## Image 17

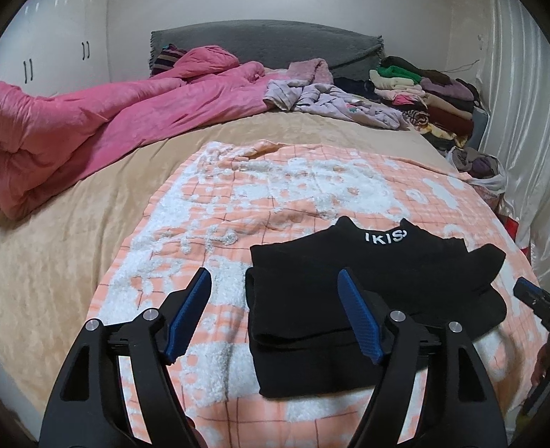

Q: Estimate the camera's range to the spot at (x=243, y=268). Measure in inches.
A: 11.1 in
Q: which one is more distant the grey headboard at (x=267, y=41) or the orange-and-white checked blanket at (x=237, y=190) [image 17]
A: the grey headboard
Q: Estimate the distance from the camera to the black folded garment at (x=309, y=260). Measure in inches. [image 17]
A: 10.5 in
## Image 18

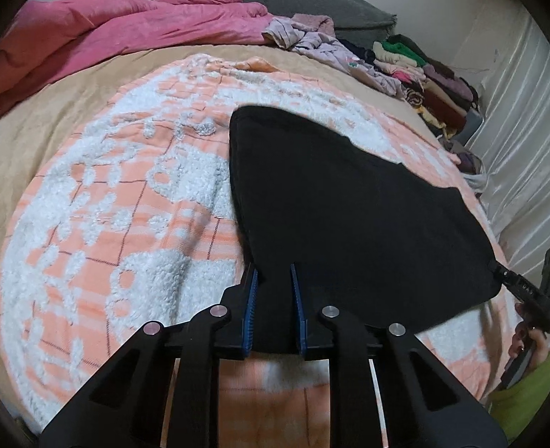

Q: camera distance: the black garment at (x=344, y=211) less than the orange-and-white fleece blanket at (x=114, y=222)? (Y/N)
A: N
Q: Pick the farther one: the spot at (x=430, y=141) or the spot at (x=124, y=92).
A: the spot at (x=430, y=141)
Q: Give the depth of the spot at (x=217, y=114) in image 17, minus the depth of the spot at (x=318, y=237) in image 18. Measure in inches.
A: 20.6 in
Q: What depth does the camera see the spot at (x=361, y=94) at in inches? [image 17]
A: 56.0 in
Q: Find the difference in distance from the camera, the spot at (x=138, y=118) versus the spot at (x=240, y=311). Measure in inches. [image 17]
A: 13.3 in
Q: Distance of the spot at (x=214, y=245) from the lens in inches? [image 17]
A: 11.7 in
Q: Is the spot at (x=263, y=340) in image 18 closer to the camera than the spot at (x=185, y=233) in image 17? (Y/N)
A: Y
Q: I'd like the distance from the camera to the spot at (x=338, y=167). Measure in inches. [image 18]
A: 8.7 in
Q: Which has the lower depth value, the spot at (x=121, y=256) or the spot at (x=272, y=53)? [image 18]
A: the spot at (x=121, y=256)
